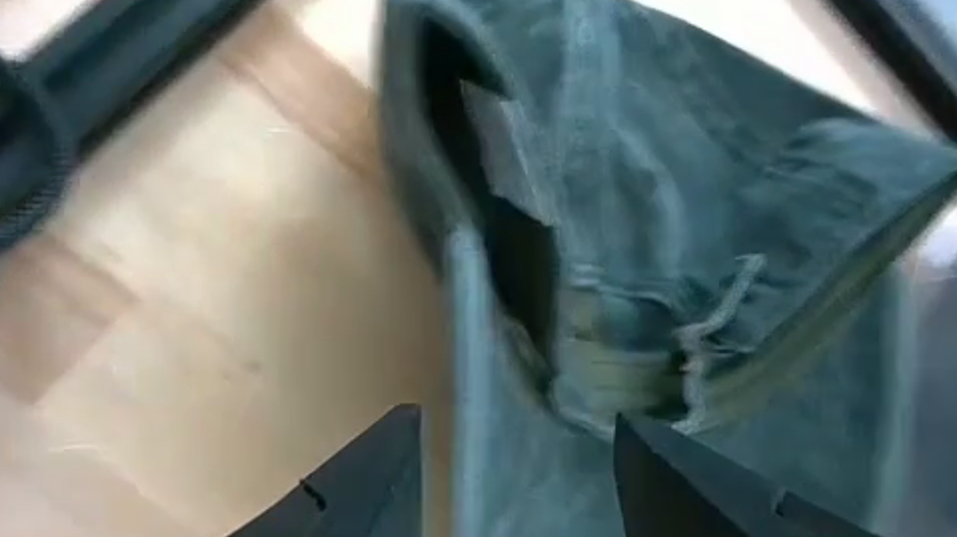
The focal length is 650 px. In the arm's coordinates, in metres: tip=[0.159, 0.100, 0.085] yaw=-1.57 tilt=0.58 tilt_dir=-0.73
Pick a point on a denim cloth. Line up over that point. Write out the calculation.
Denim cloth: at (666, 210)
Spot straight below the gripper: (472, 424)
Error right in the image ≈ 0.099 m
Error up in the image ≈ 0.067 m
Image right, in the arm's axes = (cos(yaw), sin(yaw)) = (cos(-1.57), sin(-1.57)) = (0.001, -1.000)
Image up, in the arm's axes = (-sin(yaw), cos(yaw)) = (1.000, 0.001)
Move = error right × image right + error up × image up = 0.099 × (0.001, -1.000) + 0.067 × (1.000, 0.001) = (0.067, -0.099) m
Target = tip + move = (0.159, 0.100) + (0.067, -0.099) = (0.226, 0.001) m
Length of the move = √(0.067² + (-0.099)²) = 0.120 m
Lined up before the move (within 0.02 m)? 0.120 ≥ 0.02, so no
